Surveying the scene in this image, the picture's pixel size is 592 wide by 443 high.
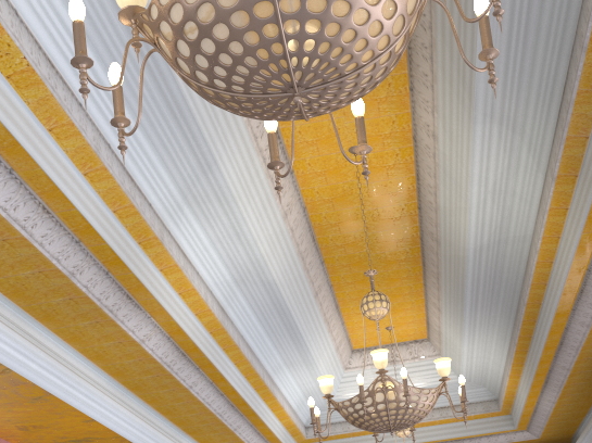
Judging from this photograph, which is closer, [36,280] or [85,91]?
[85,91]

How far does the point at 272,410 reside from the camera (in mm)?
9971

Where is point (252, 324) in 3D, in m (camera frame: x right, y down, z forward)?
(-0.39, 0.88, 8.33)

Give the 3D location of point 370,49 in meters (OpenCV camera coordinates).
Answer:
(0.19, -0.40, 2.50)

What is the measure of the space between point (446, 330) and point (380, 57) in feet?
25.2

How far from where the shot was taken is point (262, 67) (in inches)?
96.8

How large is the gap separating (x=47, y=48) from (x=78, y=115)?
0.40 metres

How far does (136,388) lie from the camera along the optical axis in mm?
7731

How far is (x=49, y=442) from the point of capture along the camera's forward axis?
6.86m

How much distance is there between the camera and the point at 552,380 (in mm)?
9190

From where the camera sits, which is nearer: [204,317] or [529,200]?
[529,200]

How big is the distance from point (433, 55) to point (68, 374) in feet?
9.48

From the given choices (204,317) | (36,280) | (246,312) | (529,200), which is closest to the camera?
(36,280)

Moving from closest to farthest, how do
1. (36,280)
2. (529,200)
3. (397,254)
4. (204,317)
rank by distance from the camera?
1. (36,280)
2. (529,200)
3. (204,317)
4. (397,254)

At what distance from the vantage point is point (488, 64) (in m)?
2.63

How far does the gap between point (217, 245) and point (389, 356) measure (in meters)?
4.66

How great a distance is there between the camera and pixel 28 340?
5435 mm

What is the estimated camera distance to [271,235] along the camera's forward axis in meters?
7.26

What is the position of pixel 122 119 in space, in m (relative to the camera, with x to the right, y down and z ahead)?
(-0.47, -0.26, 2.73)

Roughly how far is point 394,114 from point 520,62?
1.42 meters

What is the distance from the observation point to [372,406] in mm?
5930

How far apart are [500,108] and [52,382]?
312cm

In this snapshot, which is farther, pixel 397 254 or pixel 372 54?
pixel 397 254
